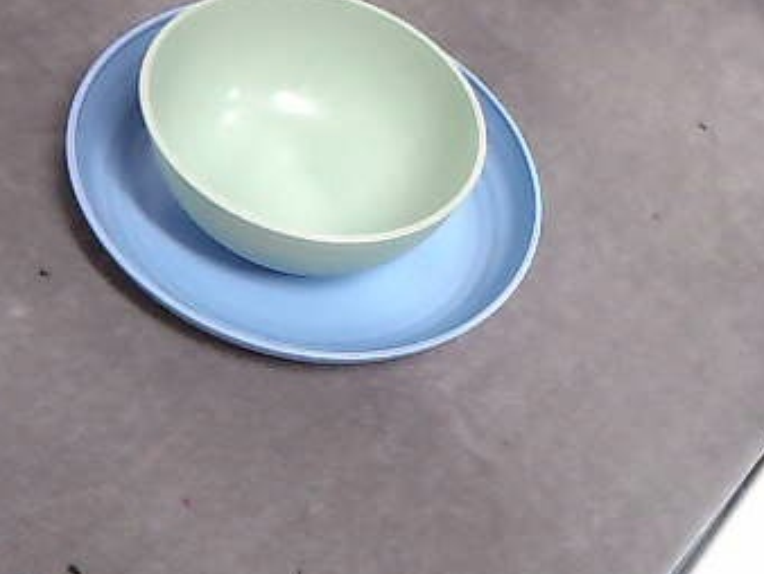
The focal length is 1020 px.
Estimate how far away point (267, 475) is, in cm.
37.7
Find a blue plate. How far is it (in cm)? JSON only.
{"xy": [401, 308], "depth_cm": 42.5}
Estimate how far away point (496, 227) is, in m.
0.46
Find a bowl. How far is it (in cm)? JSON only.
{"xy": [315, 129], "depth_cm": 47.1}
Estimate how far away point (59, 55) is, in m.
0.46
